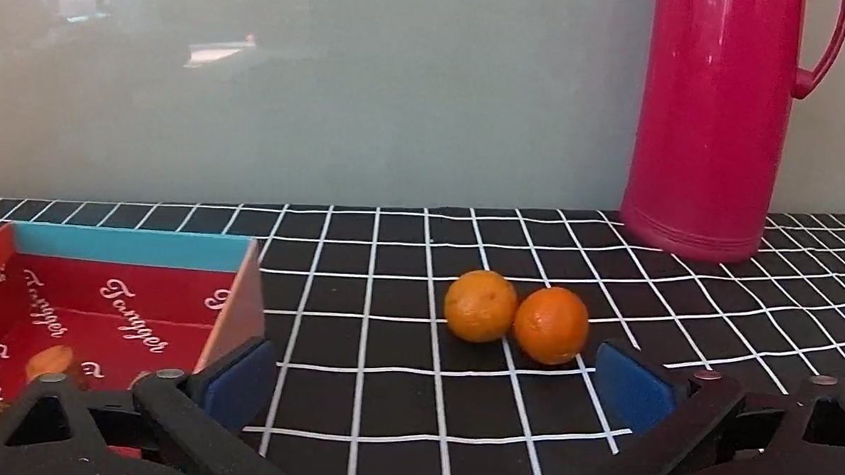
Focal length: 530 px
### Teleop here, how wide is the orange at (478, 300) so I can set the jaws?
Around 38 mm

### What's the length of the vector from the tall red thermos jug at (723, 72) to the box at (138, 300)?
Around 415 mm

